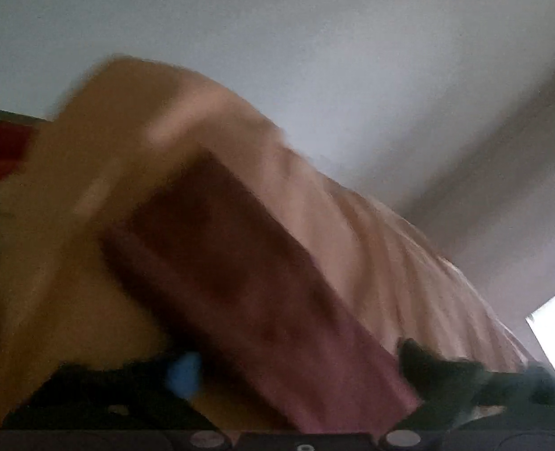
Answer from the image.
Q1. Which object lies further away from the lens, the garment seen at [248, 286] or the surface at [329, 121]?
A1. The surface at [329, 121]

Q2. how far past the surface at [44, 92] is the surface at [448, 28], depth-wise
A2. Approximately 0.453 metres

Q3. Which would the camera see as farther away: the surface at [356, 283] or the surface at [545, 187]?
A3. The surface at [545, 187]

